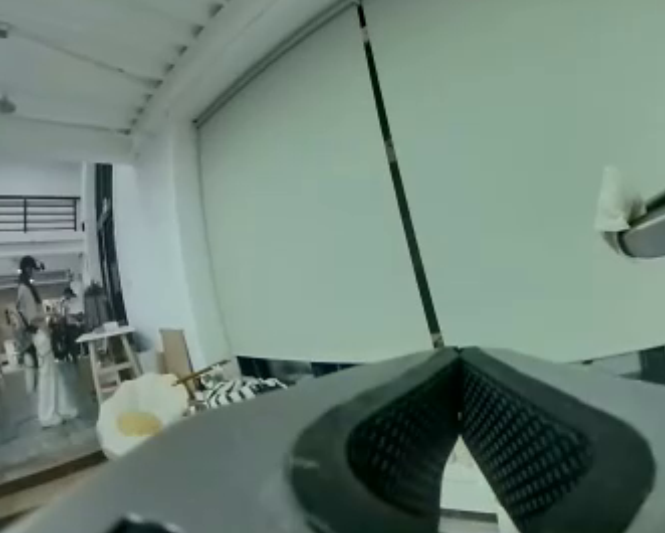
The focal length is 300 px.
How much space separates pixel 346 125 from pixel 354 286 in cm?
78.6

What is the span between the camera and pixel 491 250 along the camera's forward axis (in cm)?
104.6

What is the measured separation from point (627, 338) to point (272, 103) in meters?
2.18

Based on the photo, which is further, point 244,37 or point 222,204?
point 222,204

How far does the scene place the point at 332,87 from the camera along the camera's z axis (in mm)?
1435

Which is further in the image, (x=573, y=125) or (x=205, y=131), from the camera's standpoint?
(x=205, y=131)

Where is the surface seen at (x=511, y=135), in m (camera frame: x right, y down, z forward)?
(0.636, -0.476, 0.905)

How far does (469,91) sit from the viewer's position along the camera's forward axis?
3.211ft

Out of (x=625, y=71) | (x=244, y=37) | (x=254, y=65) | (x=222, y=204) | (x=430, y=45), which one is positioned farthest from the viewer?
(x=222, y=204)

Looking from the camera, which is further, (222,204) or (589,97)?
(222,204)

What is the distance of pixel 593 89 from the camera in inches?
25.96

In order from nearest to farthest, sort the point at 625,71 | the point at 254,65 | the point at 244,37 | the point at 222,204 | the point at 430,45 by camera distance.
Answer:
the point at 625,71
the point at 430,45
the point at 244,37
the point at 254,65
the point at 222,204

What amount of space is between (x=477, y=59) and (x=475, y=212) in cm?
64.1

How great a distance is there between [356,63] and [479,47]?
2.074 feet

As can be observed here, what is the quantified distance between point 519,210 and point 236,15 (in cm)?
192.8

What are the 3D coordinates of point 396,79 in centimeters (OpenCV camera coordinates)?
(24.2, -83.7, 118.9)

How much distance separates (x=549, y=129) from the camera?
0.80m

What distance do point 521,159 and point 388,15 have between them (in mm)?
993

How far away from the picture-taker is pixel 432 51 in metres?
1.05

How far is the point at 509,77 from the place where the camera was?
858 mm

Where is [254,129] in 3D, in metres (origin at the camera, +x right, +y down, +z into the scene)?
(-0.547, -0.849, 1.925)

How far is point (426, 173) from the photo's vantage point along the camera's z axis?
3.835 feet

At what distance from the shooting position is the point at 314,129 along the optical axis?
1.55 metres
